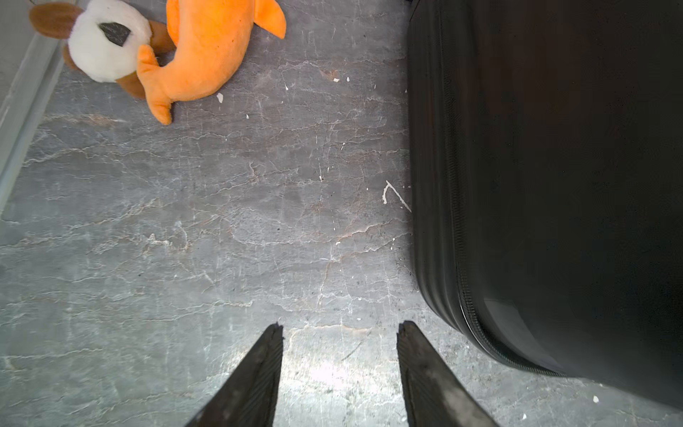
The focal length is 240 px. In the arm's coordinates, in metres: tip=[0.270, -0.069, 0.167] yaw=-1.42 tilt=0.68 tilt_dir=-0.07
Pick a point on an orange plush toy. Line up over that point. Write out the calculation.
Orange plush toy: pixel (210, 25)
Where the gripper would land: (315, 288)
Offset right in the image ≈ -0.099 m
Offset up in the image ≈ 0.217 m
Image right, in the arm's axes = (cos(yaw), sin(yaw)) = (cos(-1.42), sin(-1.42)) = (0.150, -0.989)
Image up, in the arm's axes = (-sin(yaw), cos(yaw)) = (0.989, 0.150)
Move = offset right × image right + offset up × image up = -0.099 × (0.150, -0.989) + 0.217 × (0.989, 0.150) = (0.200, 0.130) m
Target = tip + move = (0.270, -0.069) + (0.200, 0.130) = (0.470, 0.061) m
Length of the move = √(0.200² + 0.130²) = 0.239 m
Lined up already (within 0.02 m)? 0.239 ≥ 0.02, so no
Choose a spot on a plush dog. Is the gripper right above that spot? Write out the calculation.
Plush dog: pixel (105, 31)
Where the gripper would land: (315, 288)
Offset right in the image ≈ -0.192 m
Offset up in the image ≈ 0.215 m
Image right, in the arm's axes = (cos(yaw), sin(yaw)) = (cos(-1.42), sin(-1.42)) = (0.150, -0.989)
Image up, in the arm's axes = (-sin(yaw), cos(yaw)) = (0.989, 0.150)
Move = offset right × image right + offset up × image up = -0.192 × (0.150, -0.989) + 0.215 × (0.989, 0.150) = (0.184, 0.222) m
Target = tip + move = (0.270, -0.069) + (0.184, 0.222) = (0.454, 0.153) m
Length of the move = √(0.184² + 0.222²) = 0.288 m
Lined up (within 0.02 m)? 0.288 ≥ 0.02, so no
